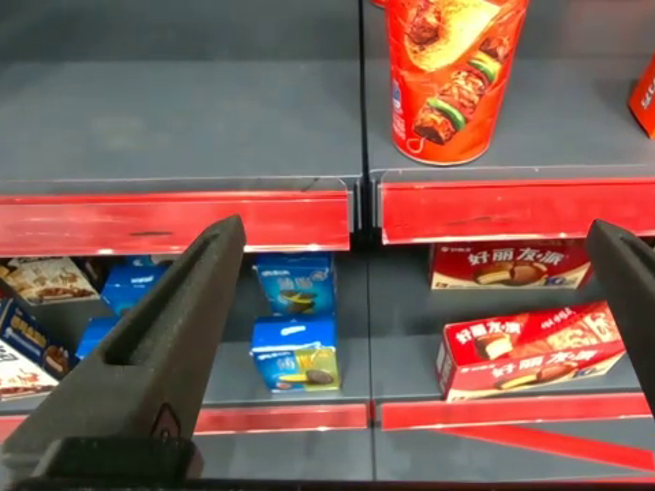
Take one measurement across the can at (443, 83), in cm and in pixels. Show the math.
Physical size ≈ 6.6 cm
Endpoints: (392, 83), (506, 83)
Size in the image = 506 - 392 = 114 px
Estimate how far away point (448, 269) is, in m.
0.603
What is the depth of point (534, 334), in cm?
50.1
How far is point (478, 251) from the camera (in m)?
0.572
